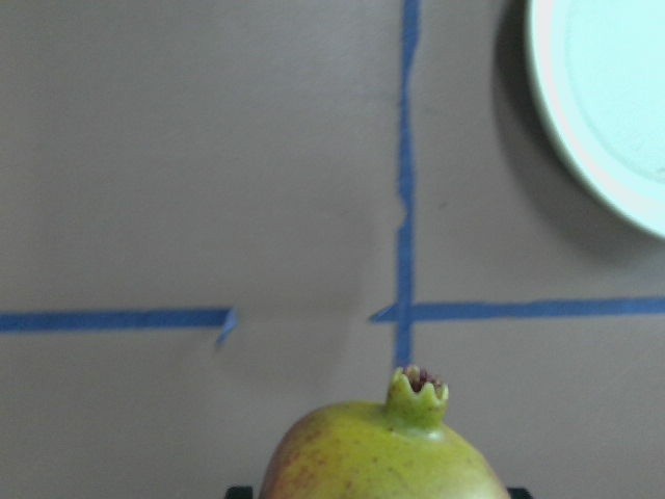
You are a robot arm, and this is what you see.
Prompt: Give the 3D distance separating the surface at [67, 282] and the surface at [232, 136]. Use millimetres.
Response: 110 millimetres

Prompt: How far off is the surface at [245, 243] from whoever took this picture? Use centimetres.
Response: 25.1 centimetres

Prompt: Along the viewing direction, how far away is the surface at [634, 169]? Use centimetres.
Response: 27.4 centimetres

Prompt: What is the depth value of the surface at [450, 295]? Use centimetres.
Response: 26.5 centimetres

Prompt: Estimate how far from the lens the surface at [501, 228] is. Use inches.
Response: 10.6 inches

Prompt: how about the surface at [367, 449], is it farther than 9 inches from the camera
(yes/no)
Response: no

